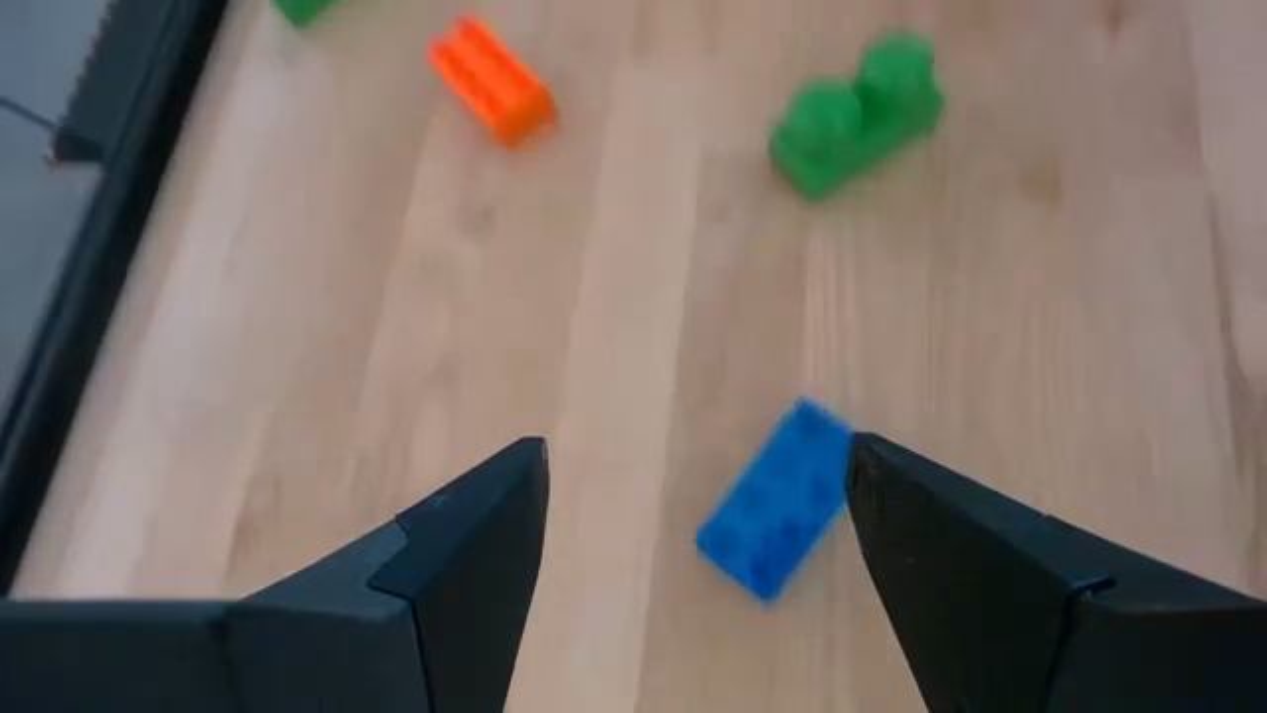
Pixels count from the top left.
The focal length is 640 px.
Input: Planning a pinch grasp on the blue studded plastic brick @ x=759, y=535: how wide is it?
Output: That'd be about 3.3 cm.
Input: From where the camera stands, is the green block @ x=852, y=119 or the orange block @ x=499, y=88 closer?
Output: That would be the green block.
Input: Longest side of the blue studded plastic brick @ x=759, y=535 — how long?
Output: Roughly 6.5 cm at its longest.
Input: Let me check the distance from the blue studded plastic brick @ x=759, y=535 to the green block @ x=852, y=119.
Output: They're about 15.5 cm apart.
